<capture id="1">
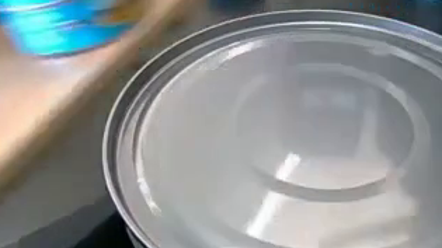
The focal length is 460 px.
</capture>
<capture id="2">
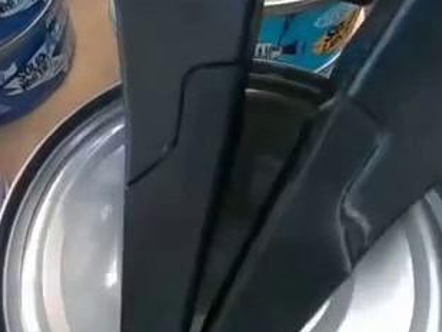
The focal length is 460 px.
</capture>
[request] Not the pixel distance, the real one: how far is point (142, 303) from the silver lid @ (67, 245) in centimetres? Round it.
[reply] 2 centimeters
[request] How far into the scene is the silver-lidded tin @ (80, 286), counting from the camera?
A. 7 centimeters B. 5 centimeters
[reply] A
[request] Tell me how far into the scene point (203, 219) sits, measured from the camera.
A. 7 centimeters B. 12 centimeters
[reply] A
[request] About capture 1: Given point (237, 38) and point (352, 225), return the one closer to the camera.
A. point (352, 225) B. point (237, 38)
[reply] A
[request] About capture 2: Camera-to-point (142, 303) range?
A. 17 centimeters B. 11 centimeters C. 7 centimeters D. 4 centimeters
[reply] C
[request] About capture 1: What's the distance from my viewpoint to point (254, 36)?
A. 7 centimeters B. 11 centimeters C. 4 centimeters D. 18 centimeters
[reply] B
